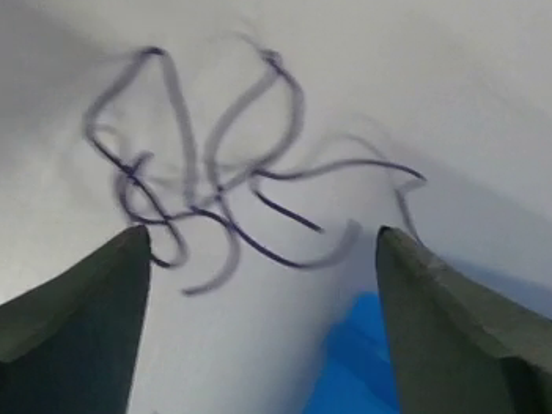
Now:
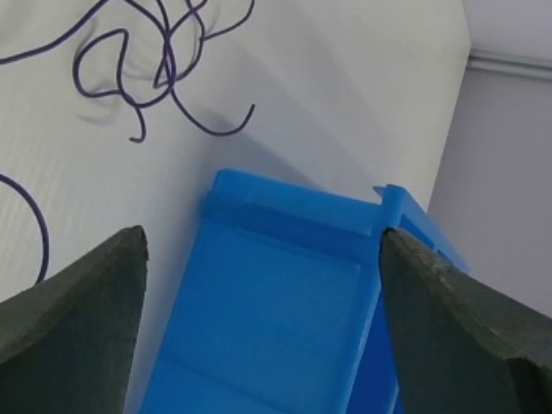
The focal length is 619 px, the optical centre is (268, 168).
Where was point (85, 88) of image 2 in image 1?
hidden
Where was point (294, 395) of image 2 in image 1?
out of view
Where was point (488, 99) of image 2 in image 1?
out of view
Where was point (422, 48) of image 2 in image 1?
out of view
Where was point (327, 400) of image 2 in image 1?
out of view
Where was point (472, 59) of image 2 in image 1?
out of view
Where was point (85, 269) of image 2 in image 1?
on the gripper
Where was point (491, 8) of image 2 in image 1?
out of view
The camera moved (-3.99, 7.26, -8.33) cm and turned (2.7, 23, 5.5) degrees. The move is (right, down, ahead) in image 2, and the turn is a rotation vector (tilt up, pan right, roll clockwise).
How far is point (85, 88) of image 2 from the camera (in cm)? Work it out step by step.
In image 1: hidden, so can't triangulate
Depth by eye ≈ 25.4 cm
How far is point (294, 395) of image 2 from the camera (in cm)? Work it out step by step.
In image 1: out of view, so can't triangulate
Depth by eye ≈ 30.9 cm
